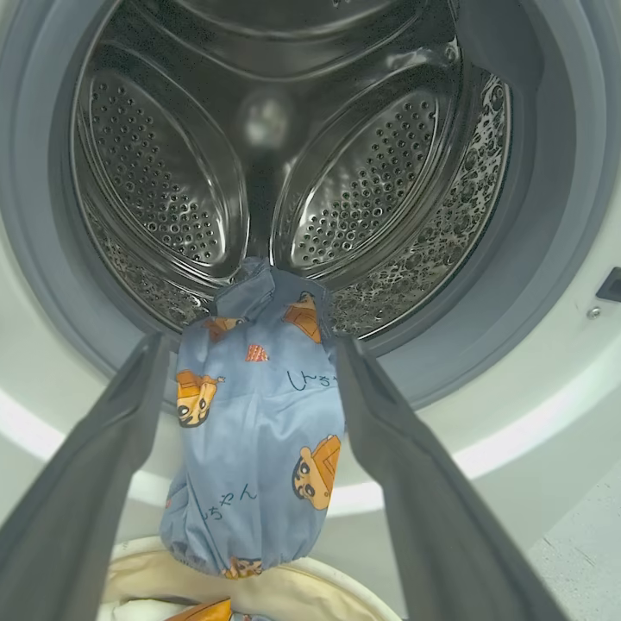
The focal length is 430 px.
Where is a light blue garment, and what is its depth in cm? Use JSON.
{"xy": [260, 406], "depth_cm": 29.5}
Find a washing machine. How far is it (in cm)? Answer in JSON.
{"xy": [517, 165], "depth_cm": 26.2}
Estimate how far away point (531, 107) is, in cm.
23.3
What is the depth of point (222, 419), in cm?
29.0
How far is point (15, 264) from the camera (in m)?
0.24
